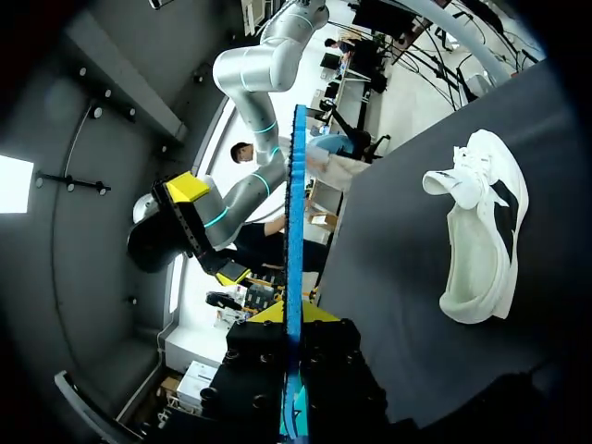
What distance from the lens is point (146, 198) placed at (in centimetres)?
27.2

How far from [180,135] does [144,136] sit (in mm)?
622

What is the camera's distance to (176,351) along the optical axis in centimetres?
255.7

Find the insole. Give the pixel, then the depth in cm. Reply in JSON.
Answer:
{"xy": [294, 214], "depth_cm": 7.9}

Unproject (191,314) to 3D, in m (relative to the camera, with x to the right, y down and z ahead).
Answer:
(-2.020, 1.722, 3.203)

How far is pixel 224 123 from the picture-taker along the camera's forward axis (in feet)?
9.527

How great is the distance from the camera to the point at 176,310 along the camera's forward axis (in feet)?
10.241

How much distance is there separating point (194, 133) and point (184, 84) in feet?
3.382

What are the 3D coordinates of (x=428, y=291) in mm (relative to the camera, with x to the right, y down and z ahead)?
(257, 124, 295)

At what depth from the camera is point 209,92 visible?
270.5cm

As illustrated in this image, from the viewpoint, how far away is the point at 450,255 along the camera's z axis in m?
0.265

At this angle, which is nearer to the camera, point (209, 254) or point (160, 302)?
point (209, 254)

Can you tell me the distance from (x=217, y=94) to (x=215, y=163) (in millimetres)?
1326

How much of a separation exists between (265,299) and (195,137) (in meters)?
2.883

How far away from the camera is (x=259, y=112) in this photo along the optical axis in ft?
1.455

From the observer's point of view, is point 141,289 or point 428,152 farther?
point 141,289

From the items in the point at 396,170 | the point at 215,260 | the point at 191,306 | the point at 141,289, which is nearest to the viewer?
the point at 215,260

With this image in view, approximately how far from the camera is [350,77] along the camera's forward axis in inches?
117.20
